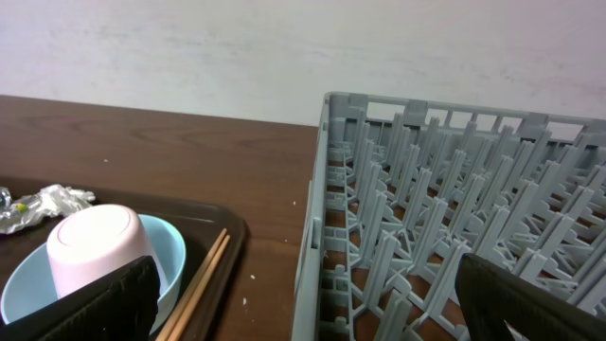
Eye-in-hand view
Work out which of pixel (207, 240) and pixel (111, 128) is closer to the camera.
Pixel (207, 240)
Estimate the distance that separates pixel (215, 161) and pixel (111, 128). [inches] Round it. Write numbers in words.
Nine inches
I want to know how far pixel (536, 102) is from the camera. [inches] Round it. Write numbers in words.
Twenty-two inches
